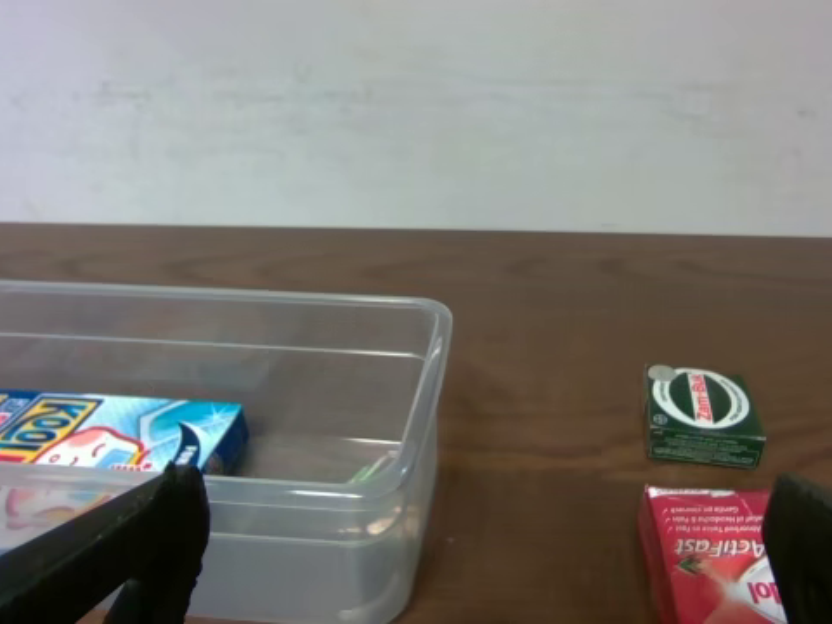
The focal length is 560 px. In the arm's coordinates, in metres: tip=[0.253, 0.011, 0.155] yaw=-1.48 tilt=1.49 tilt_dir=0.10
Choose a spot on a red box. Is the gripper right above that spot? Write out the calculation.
Red box: at (711, 579)
Where the gripper would land: below the picture
Gap right in the picture: about 0.084 m
Gap up in the picture: about 0.078 m
Picture right, in the arm's axes = (cos(yaw), sin(yaw)) = (cos(-1.48), sin(-1.48)) = (0.091, -0.996)
Picture up, in the arm's axes = (-sin(yaw), cos(yaw)) = (0.996, 0.091)
Move = gap right * picture right + gap up * picture up = 0.084 * (0.091, -0.996) + 0.078 * (0.996, 0.091) = (0.085, -0.077) m
Goal = tip + move = (0.253, 0.011) + (0.085, -0.077) = (0.338, -0.066) m
Length of the move = sqrt(0.085^2 + (-0.077)^2) = 0.115 m
Lined up (within 0.02 m)? 0.115 >= 0.02, so no
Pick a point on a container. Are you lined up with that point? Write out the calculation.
Container: at (326, 361)
Where the gripper would land: below the picture
Gap right in the picture: about -0.094 m
Gap up in the picture: about 0.191 m
Picture right, in the arm's axes = (cos(yaw), sin(yaw)) = (cos(-1.48), sin(-1.48)) = (0.091, -0.996)
Picture up, in the arm's axes = (-sin(yaw), cos(yaw)) = (0.996, 0.091)
Move = gap right * picture right + gap up * picture up = -0.094 * (0.091, -0.996) + 0.191 * (0.996, 0.091) = (0.182, 0.111) m
Goal = tip + move = (0.253, 0.011) + (0.182, 0.111) = (0.435, 0.122) m
Length of the move = sqrt(0.182^2 + 0.111^2) = 0.213 m
Lined up (within 0.02 m)? 0.213 >= 0.02, so no
